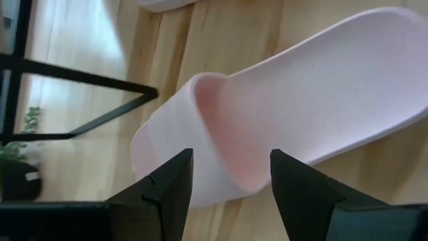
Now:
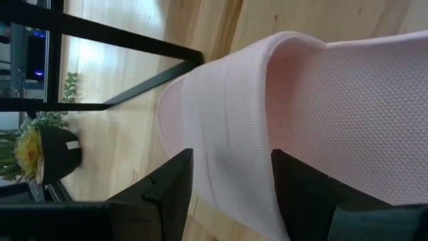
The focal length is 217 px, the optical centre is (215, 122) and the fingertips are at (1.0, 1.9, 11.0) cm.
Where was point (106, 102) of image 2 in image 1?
[72, 131]
